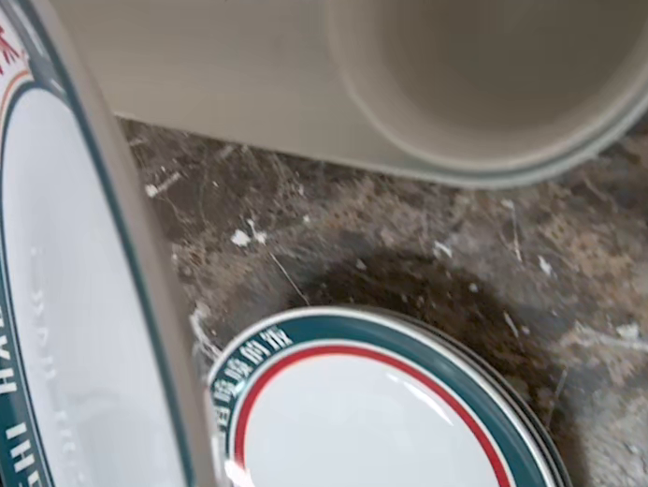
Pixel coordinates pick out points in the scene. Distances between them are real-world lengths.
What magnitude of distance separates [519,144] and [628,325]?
0.13 m

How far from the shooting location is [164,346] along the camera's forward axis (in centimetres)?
7.4

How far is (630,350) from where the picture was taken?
0.26 metres

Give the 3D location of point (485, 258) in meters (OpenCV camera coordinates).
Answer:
(0.066, 0.007, 0.278)

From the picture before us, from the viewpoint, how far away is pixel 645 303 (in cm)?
25.6

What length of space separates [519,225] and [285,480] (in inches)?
6.52

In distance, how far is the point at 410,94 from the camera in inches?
7.48

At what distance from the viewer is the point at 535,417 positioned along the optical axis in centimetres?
26.2

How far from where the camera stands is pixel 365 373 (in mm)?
284

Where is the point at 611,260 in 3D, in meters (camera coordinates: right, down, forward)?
(0.107, 0.007, 0.258)

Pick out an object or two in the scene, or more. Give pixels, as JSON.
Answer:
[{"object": "green-rimmed white plate", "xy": [80, 309]}]

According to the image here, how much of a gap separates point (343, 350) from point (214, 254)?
96 millimetres

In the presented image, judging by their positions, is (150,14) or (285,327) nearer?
(285,327)

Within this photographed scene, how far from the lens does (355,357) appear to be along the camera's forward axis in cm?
28.2

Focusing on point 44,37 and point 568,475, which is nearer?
point 44,37

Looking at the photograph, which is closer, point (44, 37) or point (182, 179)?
point (44, 37)

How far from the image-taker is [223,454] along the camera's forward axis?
326mm

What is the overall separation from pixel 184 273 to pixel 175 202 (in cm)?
3.8
